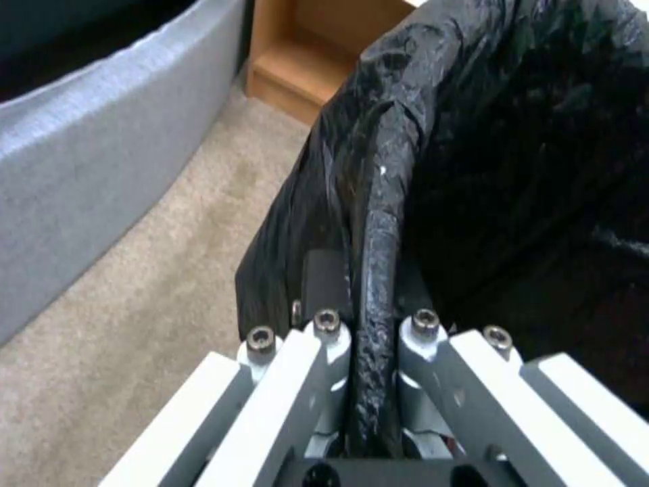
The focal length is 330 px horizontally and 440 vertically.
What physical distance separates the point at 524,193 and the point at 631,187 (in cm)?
4.9

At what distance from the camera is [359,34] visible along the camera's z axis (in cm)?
97.2

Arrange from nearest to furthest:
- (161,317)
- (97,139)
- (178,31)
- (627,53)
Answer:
1. (627,53)
2. (97,139)
3. (161,317)
4. (178,31)

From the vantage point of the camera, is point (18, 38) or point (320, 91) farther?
point (320, 91)

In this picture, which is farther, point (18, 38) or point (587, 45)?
point (18, 38)

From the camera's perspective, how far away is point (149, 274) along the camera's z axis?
475 millimetres

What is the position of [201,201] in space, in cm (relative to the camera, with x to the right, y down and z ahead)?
(-21.7, -5.5, 58.2)

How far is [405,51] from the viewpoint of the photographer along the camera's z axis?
0.419 ft

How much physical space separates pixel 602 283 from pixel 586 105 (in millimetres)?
87

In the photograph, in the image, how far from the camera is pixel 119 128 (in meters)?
0.42

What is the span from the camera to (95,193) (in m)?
0.41

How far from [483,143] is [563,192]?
5.6 cm

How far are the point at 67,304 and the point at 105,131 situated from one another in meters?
0.17

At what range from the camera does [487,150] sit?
0.619 feet

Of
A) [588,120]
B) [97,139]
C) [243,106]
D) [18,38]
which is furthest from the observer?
[243,106]

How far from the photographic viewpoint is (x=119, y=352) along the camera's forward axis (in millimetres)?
406

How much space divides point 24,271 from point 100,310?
88 mm

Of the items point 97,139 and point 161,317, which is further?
point 161,317

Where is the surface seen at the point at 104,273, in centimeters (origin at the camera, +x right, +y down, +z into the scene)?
(-30.6, 3.2, 45.5)

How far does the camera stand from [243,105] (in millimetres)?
784

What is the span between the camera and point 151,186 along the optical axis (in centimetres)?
51.8

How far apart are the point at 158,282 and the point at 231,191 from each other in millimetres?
198

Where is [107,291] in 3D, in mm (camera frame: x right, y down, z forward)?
(-293, 50, 442)
